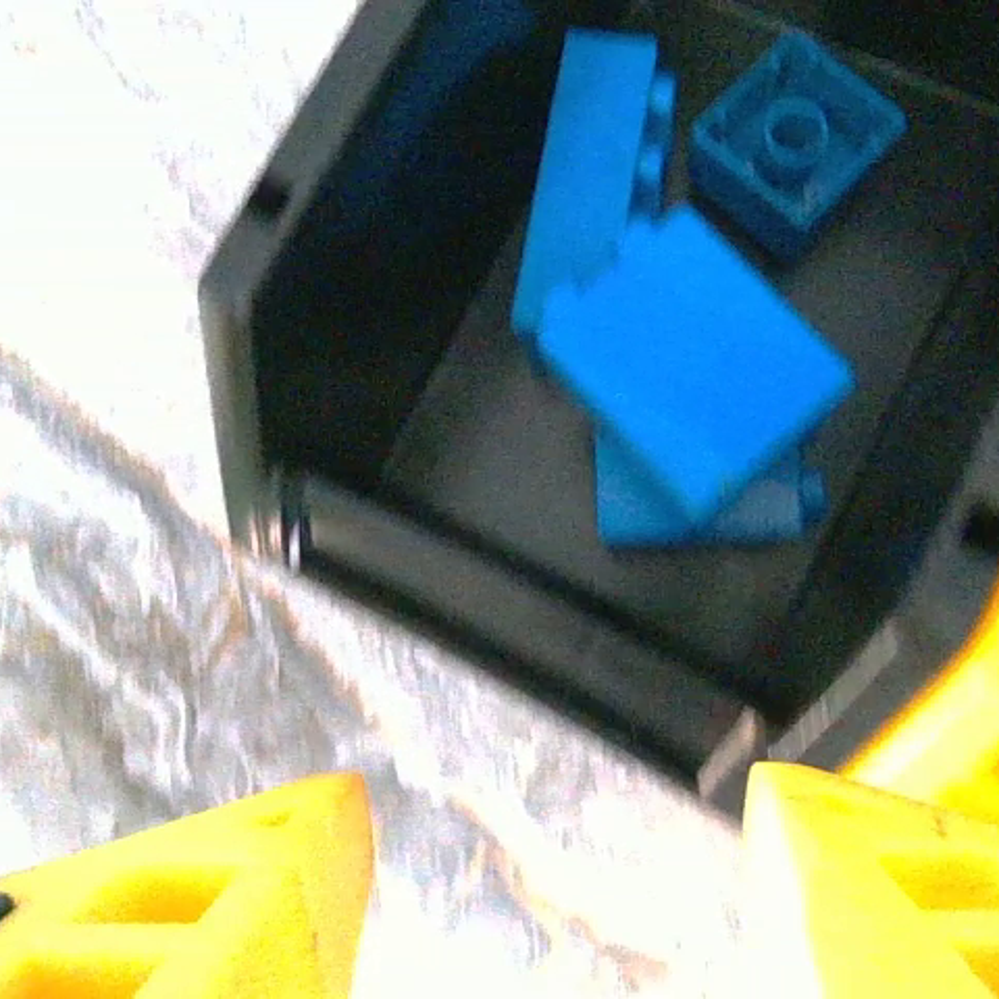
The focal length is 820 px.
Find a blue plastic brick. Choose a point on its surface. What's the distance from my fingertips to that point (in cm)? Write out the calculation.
Where the fingertips would meet: at (559, 808), depth ≈ 9.3 cm
Blue plastic brick: at (793, 134), depth ≈ 17.7 cm
Ahead = object depth - fingertip depth = 17.7 - 9.3 = 8.4 cm
Right of the fingertips ≈ 5.2 cm
Down from the fingertips ≈ -11.6 cm
Total distance = √(ahead² + right² + down²) = √(8.4² + 5.2² + (-11.6)²) = 15.2 cm
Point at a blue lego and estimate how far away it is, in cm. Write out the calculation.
Pixel: (610, 125)
Opposite edges: (537, 178), (659, 202)
Apparent size = √((659 - 537)² + (202 - 178)²) = 124 px
Physical size ≈ 2.6 cm
Depth = focal length · physical size / apparent size = 820 · 2.6 / 124 = 17.2 cm
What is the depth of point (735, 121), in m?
0.175
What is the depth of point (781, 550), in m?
0.181
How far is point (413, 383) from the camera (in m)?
0.189
